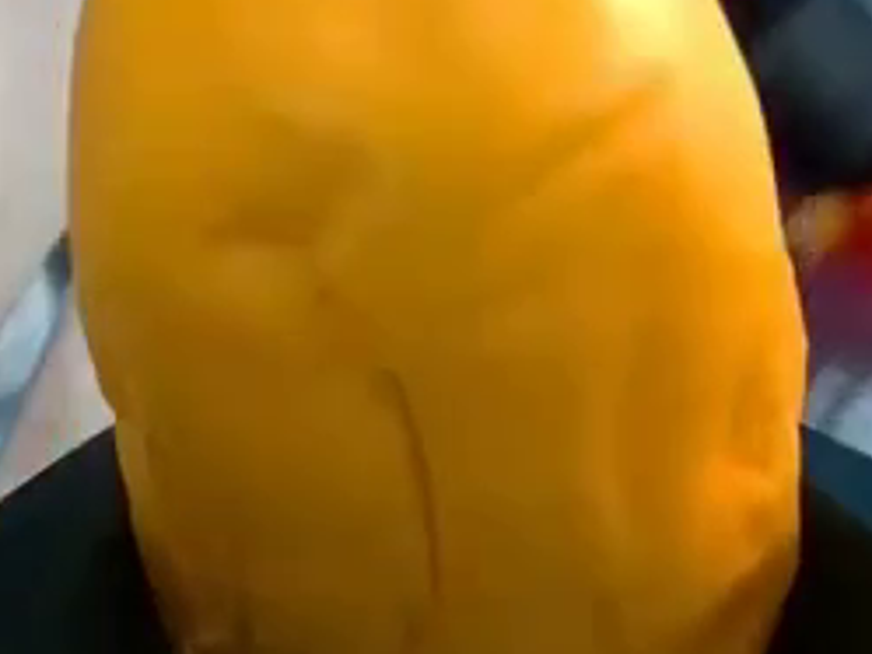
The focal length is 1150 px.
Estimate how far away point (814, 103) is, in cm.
23.6
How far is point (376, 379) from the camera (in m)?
0.068
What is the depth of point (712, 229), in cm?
6.9
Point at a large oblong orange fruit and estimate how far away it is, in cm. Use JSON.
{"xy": [443, 316], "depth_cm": 6.6}
